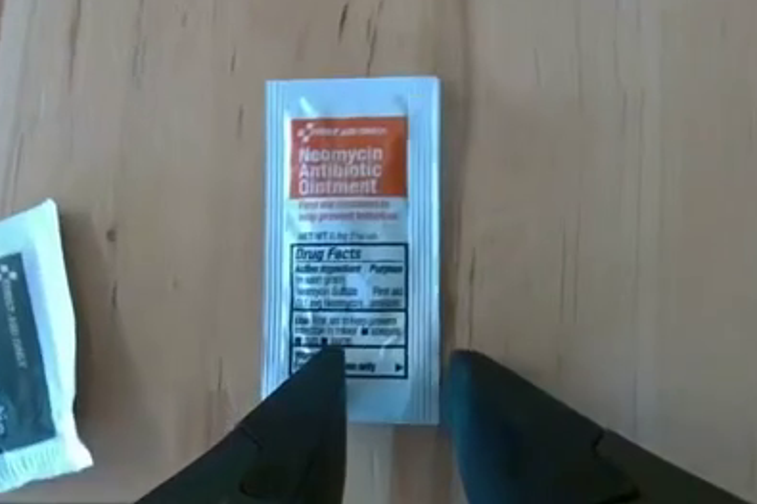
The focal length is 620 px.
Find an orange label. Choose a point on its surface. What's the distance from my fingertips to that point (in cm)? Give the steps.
Where the fingertips would meet: at (411, 383), depth ≈ 11.0 cm
Orange label: at (349, 158), depth ≈ 11.2 cm
Ahead = object depth - fingertip depth = 11.2 - 11.0 = 0.2 cm
Right of the fingertips ≈ -1.1 cm
Down from the fingertips ≈ -4.0 cm
Distance = √(ahead² + right² + down²) = √(0.2² + (-1.1)² + (-4.0)²) = 4.2 cm
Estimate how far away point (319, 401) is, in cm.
8.3
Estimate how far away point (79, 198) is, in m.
0.127
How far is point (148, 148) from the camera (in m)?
0.127
